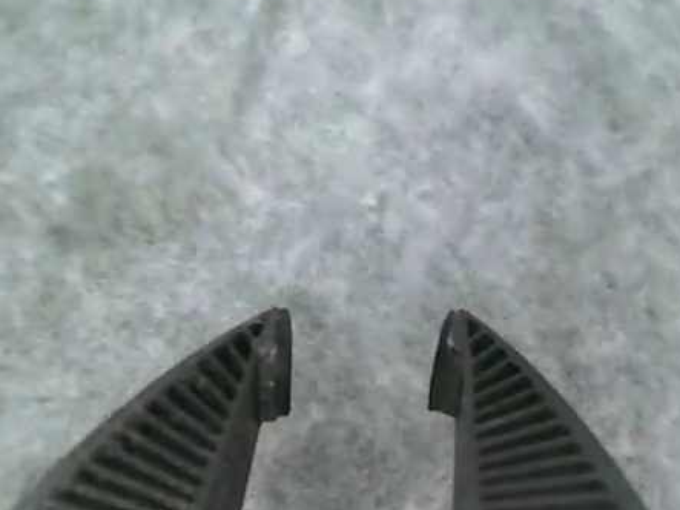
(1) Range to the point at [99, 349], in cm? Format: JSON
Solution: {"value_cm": 12.8}
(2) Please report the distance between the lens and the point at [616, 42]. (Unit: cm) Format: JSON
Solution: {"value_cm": 15.2}
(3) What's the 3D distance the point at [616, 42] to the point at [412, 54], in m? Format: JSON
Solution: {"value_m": 0.048}
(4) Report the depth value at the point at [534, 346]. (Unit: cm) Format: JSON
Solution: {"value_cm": 14.7}
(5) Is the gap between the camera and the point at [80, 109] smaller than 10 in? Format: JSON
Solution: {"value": true}
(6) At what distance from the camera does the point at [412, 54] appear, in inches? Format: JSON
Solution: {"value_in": 5.5}
